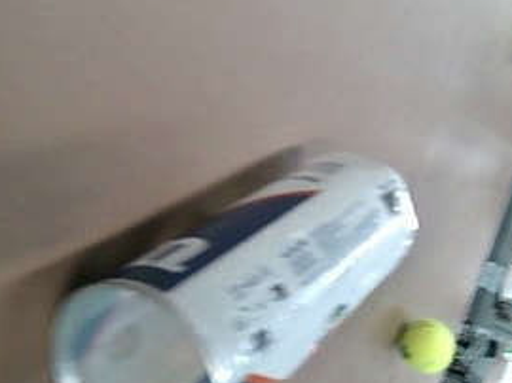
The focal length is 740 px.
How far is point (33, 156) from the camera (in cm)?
22.7
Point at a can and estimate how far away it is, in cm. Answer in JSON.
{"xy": [237, 306], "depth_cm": 26.1}
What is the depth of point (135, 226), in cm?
29.5
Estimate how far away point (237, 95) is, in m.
0.331
